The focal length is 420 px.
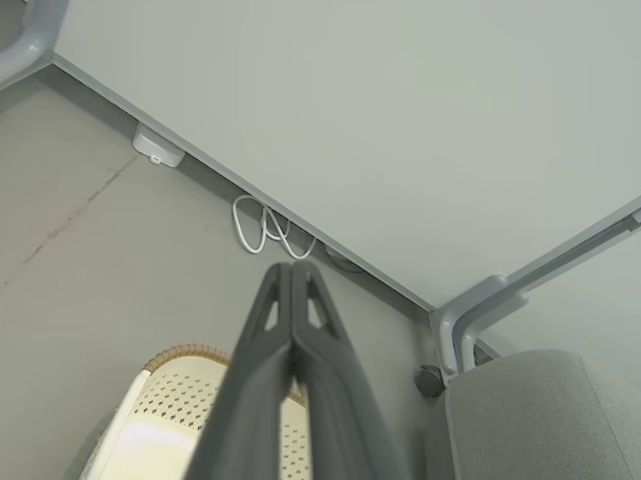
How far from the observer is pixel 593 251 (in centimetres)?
84.4

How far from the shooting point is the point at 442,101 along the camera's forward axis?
0.68 meters

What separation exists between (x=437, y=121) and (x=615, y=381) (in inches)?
18.80

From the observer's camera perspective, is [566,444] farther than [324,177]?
No

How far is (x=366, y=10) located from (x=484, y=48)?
0.18m

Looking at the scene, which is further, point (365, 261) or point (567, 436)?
point (365, 261)

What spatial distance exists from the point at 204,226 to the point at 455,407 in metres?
0.54

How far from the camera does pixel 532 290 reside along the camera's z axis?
93.0 cm

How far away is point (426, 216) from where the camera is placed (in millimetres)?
823

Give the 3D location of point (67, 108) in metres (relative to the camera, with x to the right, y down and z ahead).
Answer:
(-0.451, -0.236, 0.726)

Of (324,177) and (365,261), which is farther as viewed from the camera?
(365,261)

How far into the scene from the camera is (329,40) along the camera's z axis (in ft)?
2.08

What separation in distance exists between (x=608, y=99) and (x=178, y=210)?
2.397ft

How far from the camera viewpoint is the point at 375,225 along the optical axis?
850 millimetres

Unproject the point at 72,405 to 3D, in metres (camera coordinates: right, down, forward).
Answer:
(-0.283, 0.190, 0.461)

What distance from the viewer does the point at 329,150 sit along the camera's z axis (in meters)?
0.75

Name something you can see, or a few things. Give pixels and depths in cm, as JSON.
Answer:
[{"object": "white partition", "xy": [441, 77], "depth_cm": 65.7}]

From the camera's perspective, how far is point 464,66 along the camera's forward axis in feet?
2.11
